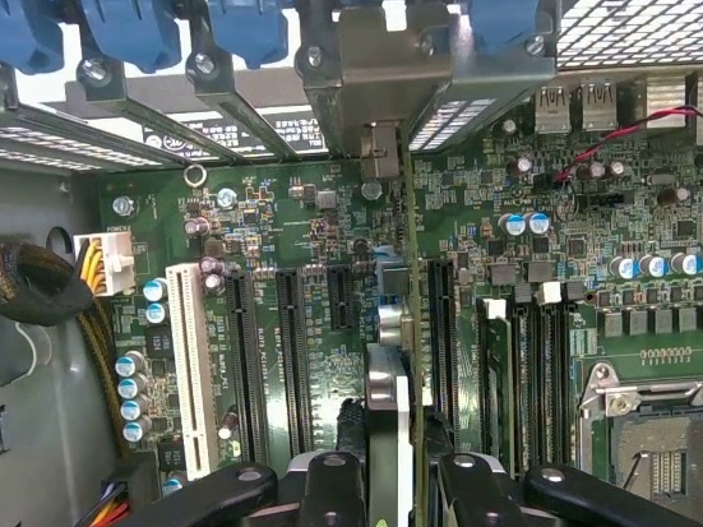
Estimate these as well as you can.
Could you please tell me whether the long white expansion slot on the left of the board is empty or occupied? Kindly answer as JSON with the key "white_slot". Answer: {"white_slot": "empty"}
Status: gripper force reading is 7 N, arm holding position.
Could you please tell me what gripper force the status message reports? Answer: The reported gripper force is 7 N.
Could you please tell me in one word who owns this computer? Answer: Unknown
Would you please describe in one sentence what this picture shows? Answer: A black gripper is holding a card upright over a green motherboard inside an open computer case, with blue plastic clips along the top.
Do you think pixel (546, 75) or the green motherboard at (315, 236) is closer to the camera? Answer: pixel (546, 75)
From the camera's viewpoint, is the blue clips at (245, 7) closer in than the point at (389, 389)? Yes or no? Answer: Yes.
